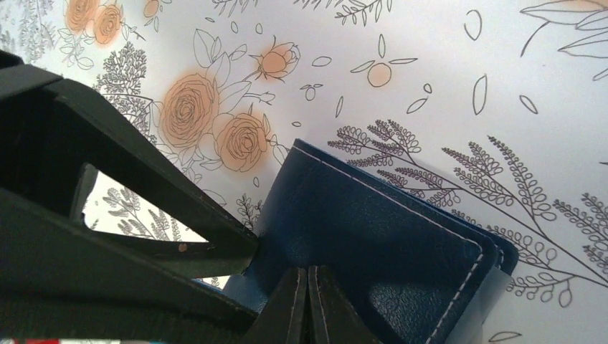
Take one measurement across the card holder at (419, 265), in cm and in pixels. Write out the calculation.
Real size ≈ 7.7 cm
Edge pixels: (260, 216), (480, 324)
Apparent size = √((480 - 260)² + (324 - 216)²) = 245 px
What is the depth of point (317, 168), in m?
0.11
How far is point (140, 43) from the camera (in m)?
0.18
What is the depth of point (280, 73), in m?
0.13
